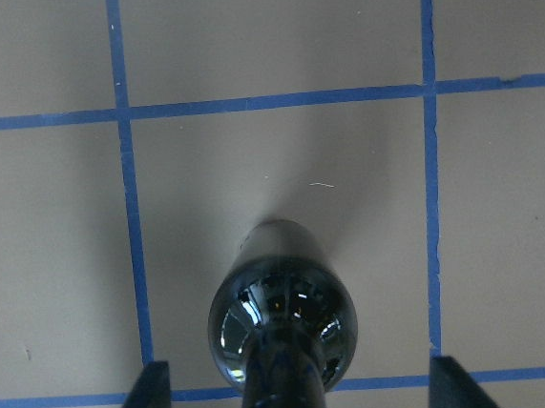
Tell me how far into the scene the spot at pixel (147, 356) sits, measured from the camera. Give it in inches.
Around 14.7 inches.
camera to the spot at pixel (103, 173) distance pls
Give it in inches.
Around 14.0 inches.
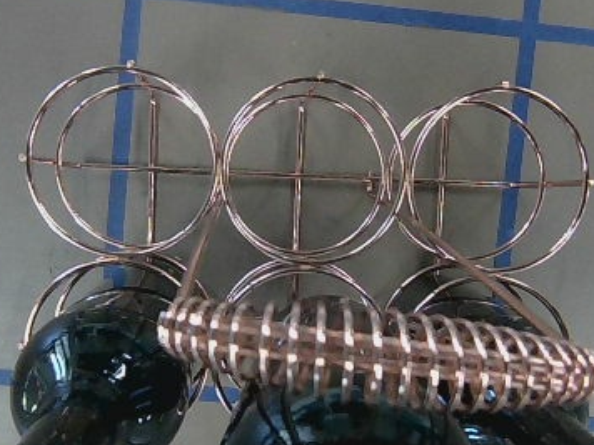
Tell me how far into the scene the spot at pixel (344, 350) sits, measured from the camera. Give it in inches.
Around 5.9 inches.
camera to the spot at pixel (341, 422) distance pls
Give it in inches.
Around 7.4 inches.
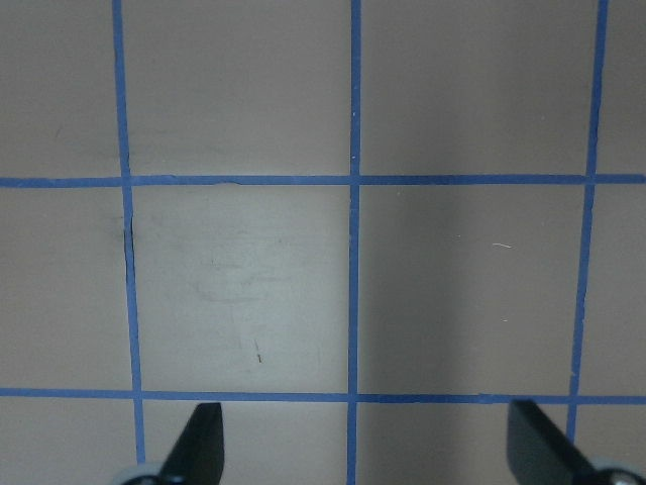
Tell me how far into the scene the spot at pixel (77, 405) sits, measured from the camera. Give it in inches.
Around 20.7 inches.
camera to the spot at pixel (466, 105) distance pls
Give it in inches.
Around 18.6 inches.
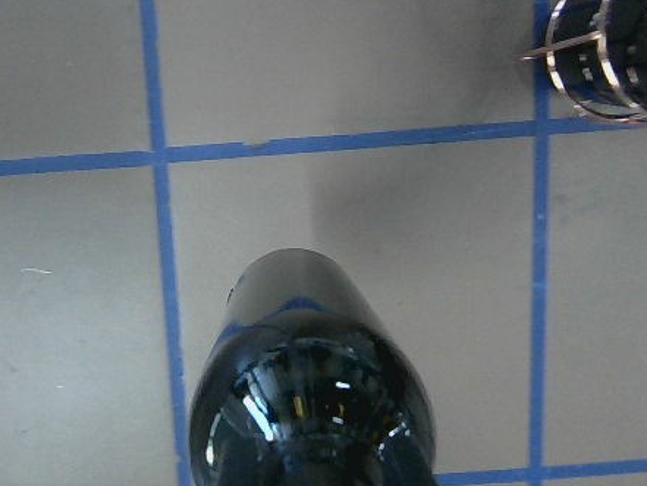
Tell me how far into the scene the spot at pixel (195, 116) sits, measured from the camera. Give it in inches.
Around 16.7 inches.
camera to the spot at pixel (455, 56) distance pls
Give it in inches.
Around 16.9 inches.
